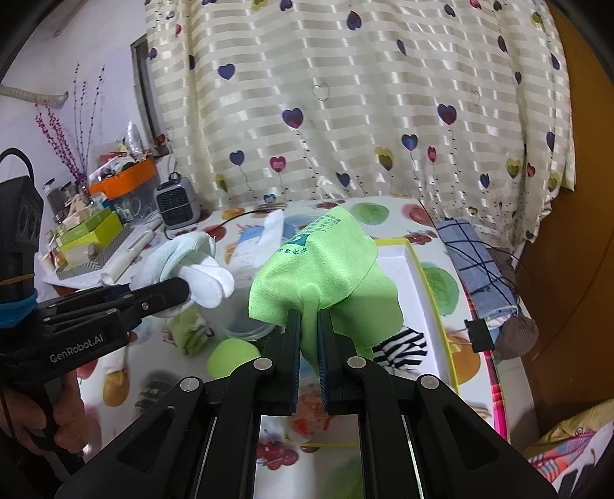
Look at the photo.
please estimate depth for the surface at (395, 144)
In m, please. 0.564
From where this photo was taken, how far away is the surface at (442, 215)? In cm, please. 68.3
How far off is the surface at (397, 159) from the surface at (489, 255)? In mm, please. 400
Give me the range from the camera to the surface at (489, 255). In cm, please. 54.5
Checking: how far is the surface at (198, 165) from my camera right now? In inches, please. 25.3
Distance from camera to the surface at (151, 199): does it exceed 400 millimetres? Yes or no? Yes
